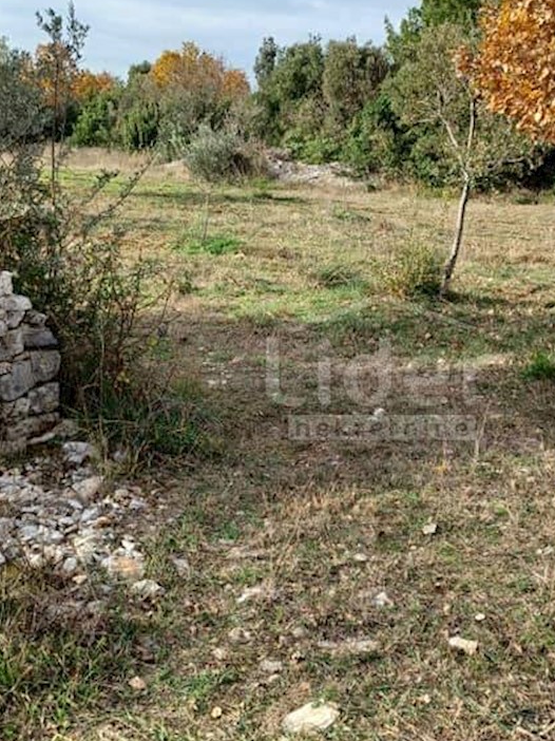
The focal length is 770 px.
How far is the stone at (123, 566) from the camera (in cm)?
321.1
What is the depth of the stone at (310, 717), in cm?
241.4
